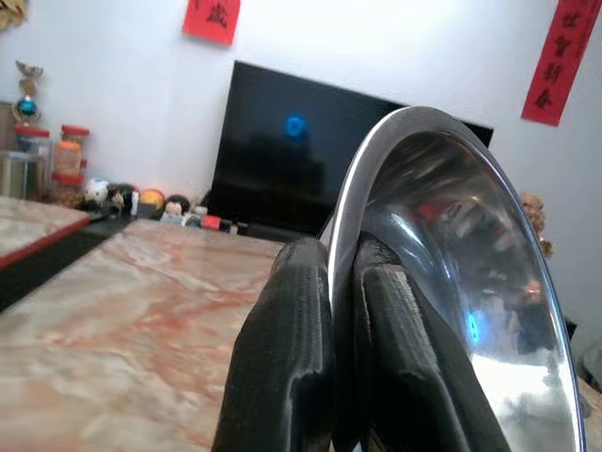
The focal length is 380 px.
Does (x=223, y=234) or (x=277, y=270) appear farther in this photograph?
(x=223, y=234)

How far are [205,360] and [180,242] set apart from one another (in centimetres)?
47.1

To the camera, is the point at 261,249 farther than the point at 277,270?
Yes

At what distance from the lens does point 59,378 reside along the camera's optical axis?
383 mm

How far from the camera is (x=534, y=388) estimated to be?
0.626ft

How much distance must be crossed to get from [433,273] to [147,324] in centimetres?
43.6

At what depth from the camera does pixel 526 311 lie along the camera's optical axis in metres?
0.204

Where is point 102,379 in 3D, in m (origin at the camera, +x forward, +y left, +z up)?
(0.394, 0.211, -0.160)

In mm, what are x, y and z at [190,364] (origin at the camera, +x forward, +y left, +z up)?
(449, 136, -165)

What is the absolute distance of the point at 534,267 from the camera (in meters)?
0.204

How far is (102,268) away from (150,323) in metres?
0.200

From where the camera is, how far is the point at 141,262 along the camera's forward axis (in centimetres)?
71.5

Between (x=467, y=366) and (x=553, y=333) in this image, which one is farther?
(x=553, y=333)

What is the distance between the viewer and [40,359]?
0.403 meters

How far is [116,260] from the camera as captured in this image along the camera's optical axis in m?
0.700

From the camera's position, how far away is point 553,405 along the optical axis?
18.5cm

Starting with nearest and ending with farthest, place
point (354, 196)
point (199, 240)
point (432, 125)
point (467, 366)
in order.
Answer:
1. point (467, 366)
2. point (354, 196)
3. point (432, 125)
4. point (199, 240)

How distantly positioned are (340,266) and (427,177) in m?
0.104

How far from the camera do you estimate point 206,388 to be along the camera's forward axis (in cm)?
41.5

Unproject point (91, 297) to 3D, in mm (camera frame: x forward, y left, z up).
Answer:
(550, 310, -104)

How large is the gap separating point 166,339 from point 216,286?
19.5cm

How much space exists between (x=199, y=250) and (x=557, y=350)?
754mm

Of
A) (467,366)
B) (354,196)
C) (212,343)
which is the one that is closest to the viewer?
(467,366)
